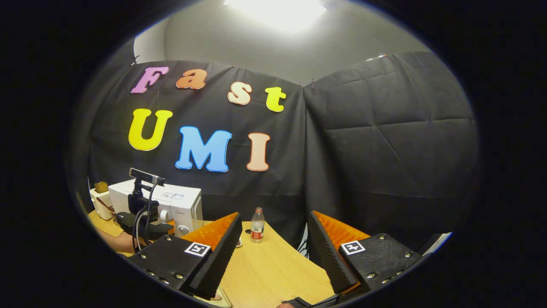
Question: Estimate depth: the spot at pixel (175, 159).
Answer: 682 mm.

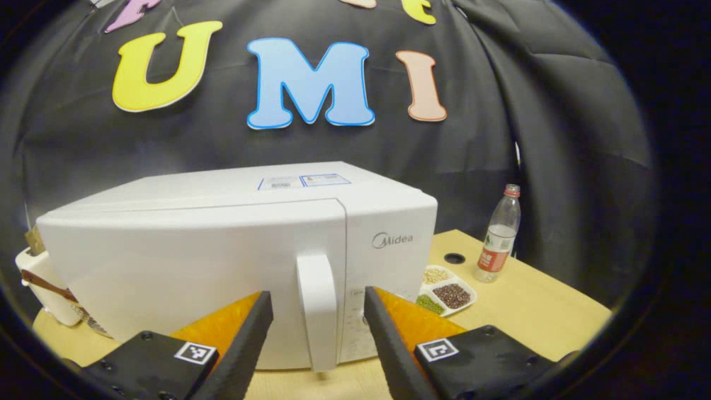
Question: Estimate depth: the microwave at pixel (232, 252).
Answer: 131 mm.

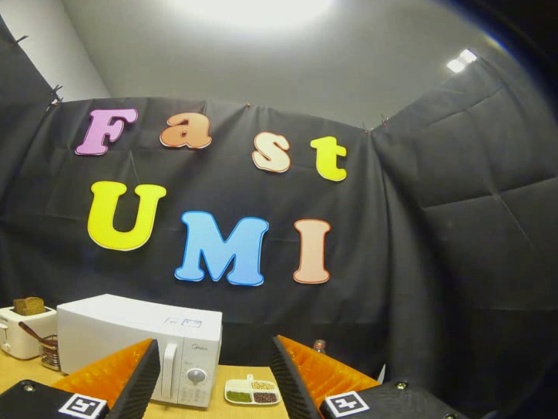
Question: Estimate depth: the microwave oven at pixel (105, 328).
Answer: 373 mm.

